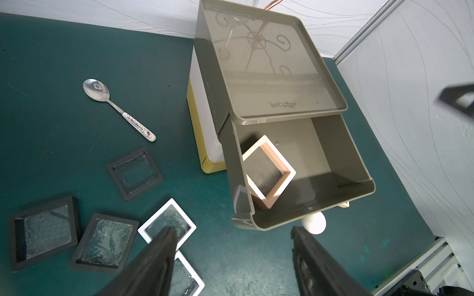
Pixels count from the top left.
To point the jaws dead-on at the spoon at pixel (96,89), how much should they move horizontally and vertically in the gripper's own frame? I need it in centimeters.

left by 27.7 cm, up by 2.8 cm

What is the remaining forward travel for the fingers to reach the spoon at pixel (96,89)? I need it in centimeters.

approximately 28.0 cm

